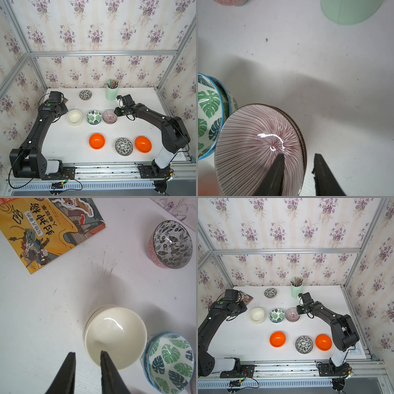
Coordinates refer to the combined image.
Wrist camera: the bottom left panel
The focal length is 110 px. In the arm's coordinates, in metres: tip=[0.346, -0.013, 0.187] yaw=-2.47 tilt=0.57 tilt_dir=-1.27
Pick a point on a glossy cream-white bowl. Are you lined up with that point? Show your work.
Glossy cream-white bowl: at (115, 335)
Going straight down, the gripper lands at: (72, 321)
Error right in the image ≈ 0.092 m
Error up in the image ≈ -0.026 m
Image right, in the arm's axes = (cos(yaw), sin(yaw)) = (cos(-2.47), sin(-2.47)) = (-0.783, -0.622)
Image up, in the arm's axes = (-sin(yaw), cos(yaw)) = (0.622, -0.783)
Move = error right × image right + error up × image up = 0.092 × (-0.783, -0.622) + (-0.026) × (0.622, -0.783) = (-0.088, -0.037) m
Target = tip + move = (0.346, -0.013) + (-0.088, -0.037) = (0.258, -0.050) m
Length of the move = √((-0.088)² + (-0.037)²) = 0.095 m
Lined up (within 0.02 m)? 0.095 ≥ 0.02, so no
